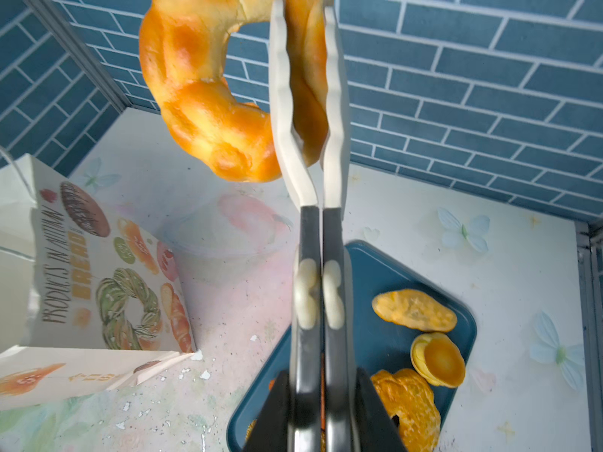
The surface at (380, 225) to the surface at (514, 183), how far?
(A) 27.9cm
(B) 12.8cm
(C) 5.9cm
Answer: (A)
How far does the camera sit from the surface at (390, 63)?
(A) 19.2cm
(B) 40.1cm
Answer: (B)
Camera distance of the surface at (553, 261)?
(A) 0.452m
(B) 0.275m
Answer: (A)
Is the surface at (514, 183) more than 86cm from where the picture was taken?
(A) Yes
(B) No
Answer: (B)
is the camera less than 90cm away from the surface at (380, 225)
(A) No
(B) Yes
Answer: (B)
